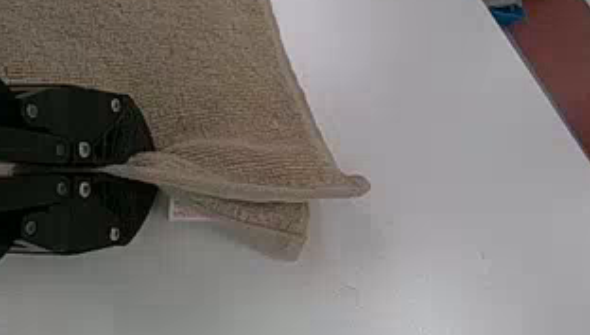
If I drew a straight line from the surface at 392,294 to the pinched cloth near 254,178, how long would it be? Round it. 10 cm
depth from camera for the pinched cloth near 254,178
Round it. 22 cm
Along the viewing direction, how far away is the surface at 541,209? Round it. 29 cm
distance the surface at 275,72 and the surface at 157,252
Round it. 13 cm
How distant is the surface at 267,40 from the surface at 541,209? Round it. 23 cm
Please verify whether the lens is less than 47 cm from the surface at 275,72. yes
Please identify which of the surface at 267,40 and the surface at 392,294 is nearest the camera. the surface at 392,294
